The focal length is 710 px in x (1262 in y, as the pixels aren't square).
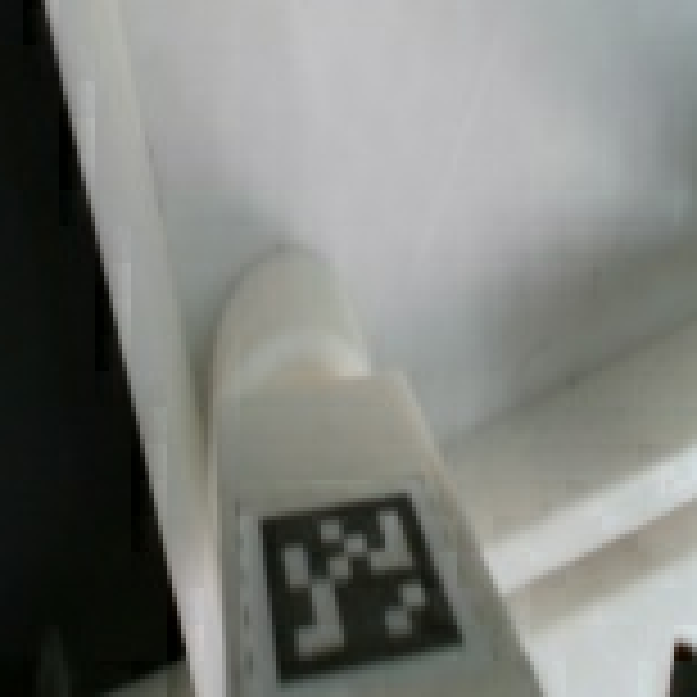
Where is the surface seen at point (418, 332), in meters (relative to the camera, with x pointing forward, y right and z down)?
(0.157, 0.015, -0.002)

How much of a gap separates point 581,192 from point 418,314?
1.49 inches

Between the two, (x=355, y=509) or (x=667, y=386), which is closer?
(x=355, y=509)

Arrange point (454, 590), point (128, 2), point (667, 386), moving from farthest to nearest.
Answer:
point (667, 386) > point (128, 2) > point (454, 590)

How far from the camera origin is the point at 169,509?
0.415 feet

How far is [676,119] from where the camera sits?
15.6 cm

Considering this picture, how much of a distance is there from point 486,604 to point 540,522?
6.1 cm

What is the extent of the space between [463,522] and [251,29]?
0.242ft

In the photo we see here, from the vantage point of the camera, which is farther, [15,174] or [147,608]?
[147,608]

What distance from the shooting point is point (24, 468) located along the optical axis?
150 mm

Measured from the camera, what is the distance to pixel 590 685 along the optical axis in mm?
149

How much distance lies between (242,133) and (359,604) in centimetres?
7.5

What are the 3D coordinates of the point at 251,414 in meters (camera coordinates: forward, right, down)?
(0.111, -0.015, 0.006)

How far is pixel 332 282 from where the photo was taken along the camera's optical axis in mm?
146

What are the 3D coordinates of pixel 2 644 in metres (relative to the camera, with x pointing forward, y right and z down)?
(0.157, -0.077, 0.037)

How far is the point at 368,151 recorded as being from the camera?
0.147 meters

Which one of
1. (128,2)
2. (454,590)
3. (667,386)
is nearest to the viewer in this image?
(454,590)

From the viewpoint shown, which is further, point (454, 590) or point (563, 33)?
point (563, 33)

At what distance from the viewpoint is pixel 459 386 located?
0.161m

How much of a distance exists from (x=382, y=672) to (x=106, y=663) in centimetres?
10.5

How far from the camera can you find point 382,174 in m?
0.148

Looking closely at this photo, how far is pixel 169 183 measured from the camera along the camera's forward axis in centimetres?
14.2
